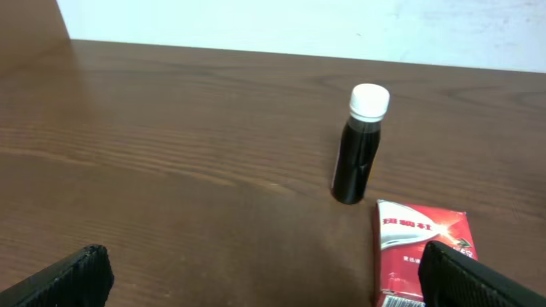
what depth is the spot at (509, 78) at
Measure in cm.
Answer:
52.9 centimetres
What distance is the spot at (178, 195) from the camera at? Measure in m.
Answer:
0.325 metres
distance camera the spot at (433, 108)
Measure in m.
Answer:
0.457 metres
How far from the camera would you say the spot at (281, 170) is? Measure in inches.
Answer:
14.0 inches
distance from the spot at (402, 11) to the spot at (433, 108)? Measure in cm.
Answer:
17.6 centimetres
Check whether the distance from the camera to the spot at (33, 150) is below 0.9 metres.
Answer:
Yep
